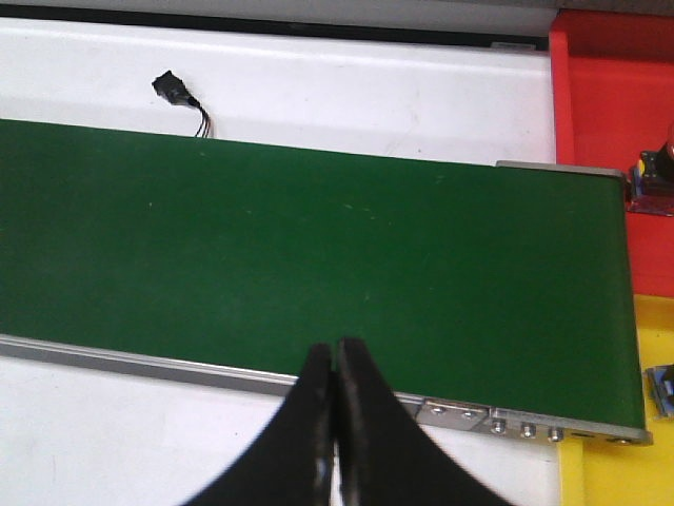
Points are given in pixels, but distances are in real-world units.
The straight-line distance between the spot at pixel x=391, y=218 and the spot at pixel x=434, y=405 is 111 millimeters.
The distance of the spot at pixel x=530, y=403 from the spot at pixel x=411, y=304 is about 78 millimeters.
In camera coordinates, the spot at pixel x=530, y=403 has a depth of 268 millimeters.
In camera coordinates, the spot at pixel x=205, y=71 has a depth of 471 millimeters.
